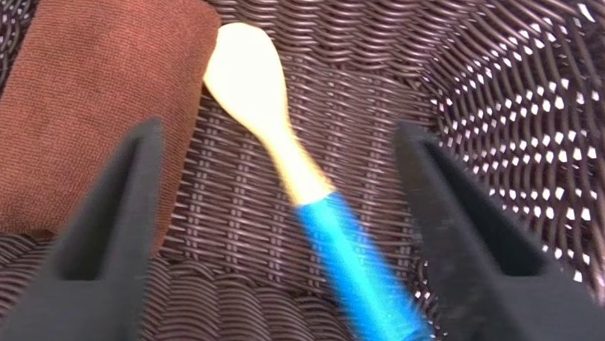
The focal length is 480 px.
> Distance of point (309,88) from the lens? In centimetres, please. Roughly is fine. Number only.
27
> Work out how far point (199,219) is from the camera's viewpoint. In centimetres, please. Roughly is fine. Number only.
25
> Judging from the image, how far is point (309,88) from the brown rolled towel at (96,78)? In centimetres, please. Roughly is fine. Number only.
13
